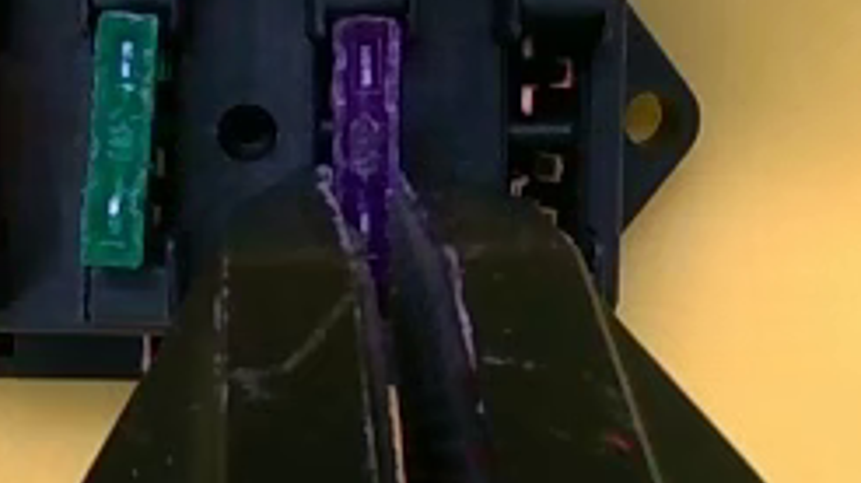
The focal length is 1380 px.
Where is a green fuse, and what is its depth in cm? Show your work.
Location: (127, 36)
Opposite edges: (110, 269), (130, 14)
Size in the image = √((130 − 110)² + (269 − 14)²) = 256 px
Physical size ≈ 2.2 cm
Depth = focal length × physical size ÷ size in the image = 1380 × 2.2 ÷ 256 = 11.9 cm
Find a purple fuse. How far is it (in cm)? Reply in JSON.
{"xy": [369, 43], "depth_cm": 11.8}
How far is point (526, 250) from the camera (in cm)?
8.0
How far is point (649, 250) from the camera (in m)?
0.140
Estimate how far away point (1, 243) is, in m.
0.127
